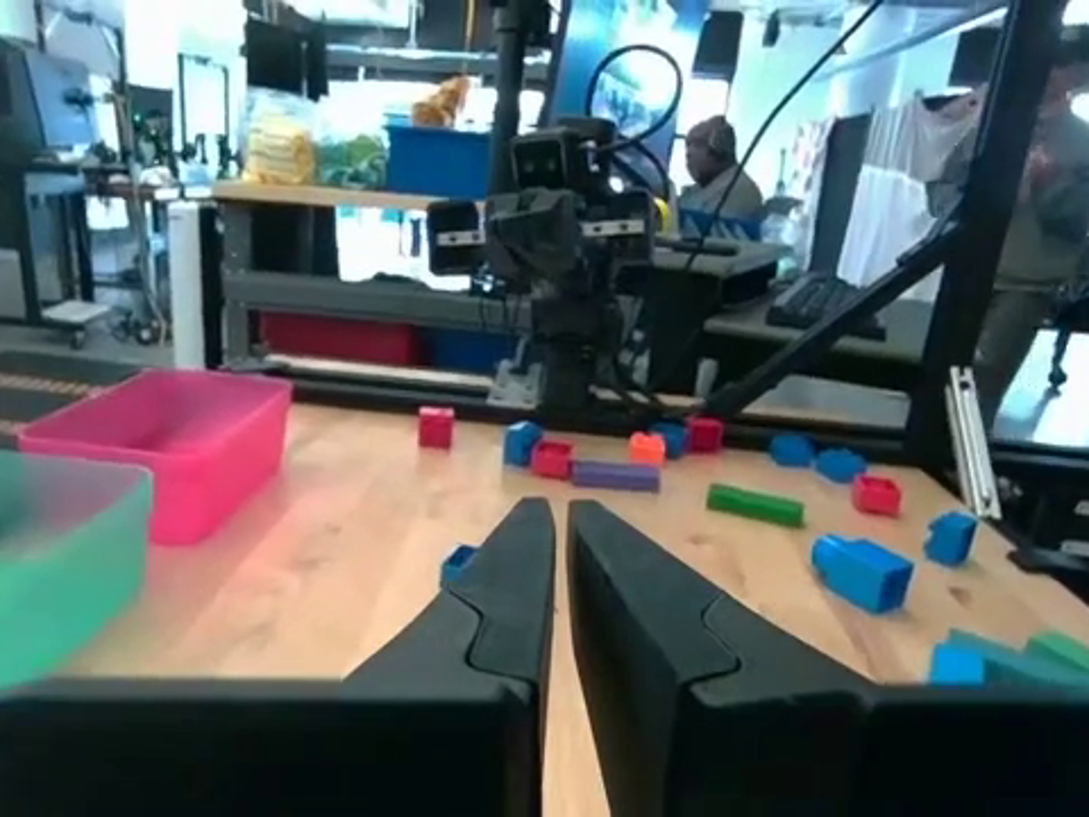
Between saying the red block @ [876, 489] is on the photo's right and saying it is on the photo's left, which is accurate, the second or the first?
the first
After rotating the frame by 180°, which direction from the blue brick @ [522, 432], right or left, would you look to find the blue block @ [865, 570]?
left
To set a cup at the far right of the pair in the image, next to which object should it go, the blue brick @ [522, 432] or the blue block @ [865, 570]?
the blue block
